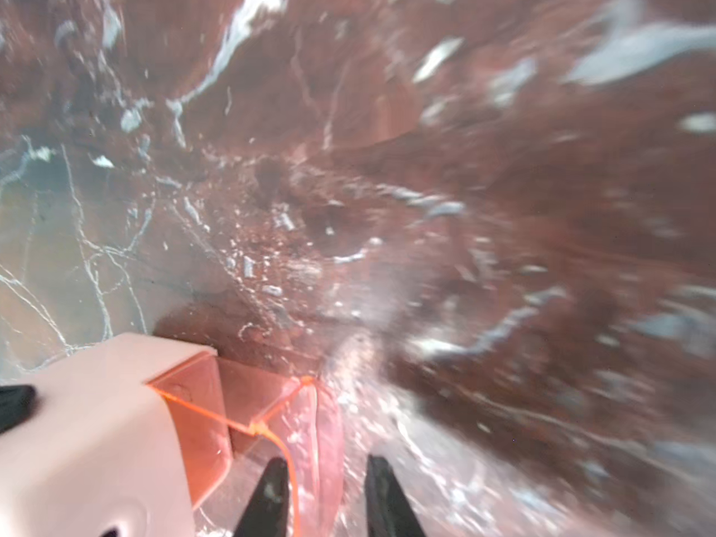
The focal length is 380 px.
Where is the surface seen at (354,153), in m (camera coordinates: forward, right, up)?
(0.103, -0.001, 0.030)

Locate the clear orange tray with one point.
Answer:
(320, 430)

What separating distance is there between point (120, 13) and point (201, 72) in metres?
0.05

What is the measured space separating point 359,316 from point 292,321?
26 mm

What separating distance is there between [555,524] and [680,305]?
60 mm

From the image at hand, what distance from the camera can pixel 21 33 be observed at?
0.524 feet

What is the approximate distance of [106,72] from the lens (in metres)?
0.14

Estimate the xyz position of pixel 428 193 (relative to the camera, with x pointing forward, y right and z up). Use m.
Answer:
(0.097, 0.017, 0.018)

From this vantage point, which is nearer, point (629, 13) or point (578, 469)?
point (629, 13)

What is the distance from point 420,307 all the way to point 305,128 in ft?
0.19

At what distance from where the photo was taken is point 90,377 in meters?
0.12

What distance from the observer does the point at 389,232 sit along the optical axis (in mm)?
104

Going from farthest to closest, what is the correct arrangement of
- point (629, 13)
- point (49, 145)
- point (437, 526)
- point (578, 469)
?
point (49, 145)
point (437, 526)
point (578, 469)
point (629, 13)

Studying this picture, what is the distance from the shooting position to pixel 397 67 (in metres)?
0.09

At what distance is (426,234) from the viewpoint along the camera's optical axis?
100 millimetres

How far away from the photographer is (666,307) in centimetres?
8.2

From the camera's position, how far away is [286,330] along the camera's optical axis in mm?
128

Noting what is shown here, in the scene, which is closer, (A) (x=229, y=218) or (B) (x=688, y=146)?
(B) (x=688, y=146)
